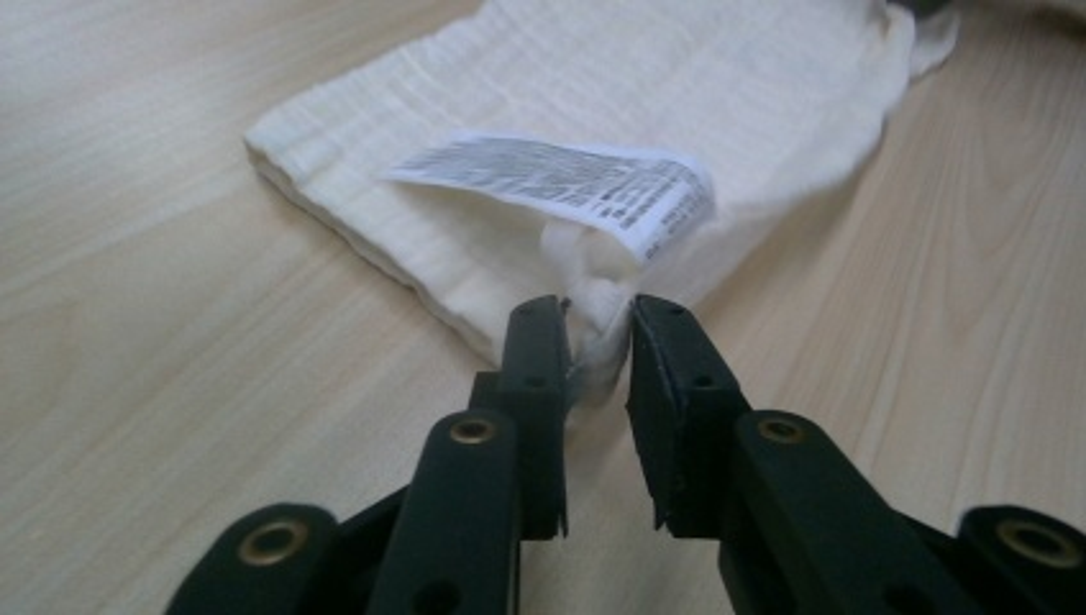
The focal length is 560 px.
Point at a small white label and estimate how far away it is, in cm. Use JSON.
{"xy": [636, 193], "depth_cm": 13.4}
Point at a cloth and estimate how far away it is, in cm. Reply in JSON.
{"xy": [751, 83], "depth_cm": 21.5}
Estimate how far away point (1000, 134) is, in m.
0.225
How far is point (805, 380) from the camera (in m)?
0.145
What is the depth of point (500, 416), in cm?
7.0
